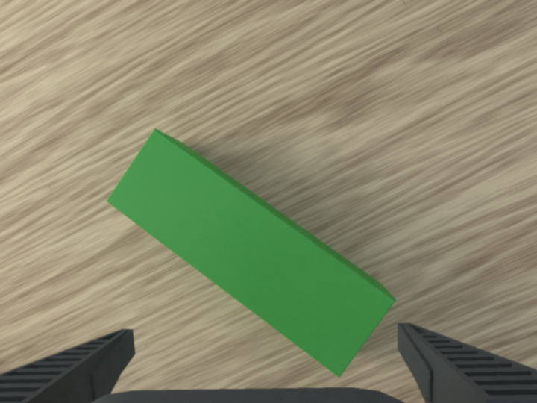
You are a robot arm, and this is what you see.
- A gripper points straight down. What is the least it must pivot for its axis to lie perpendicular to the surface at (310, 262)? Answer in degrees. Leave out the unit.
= 0
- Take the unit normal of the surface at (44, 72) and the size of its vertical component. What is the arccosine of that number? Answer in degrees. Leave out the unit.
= 0
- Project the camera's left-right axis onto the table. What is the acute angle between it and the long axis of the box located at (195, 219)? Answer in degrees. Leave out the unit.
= 35
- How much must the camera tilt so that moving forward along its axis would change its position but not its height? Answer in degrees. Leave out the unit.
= 82
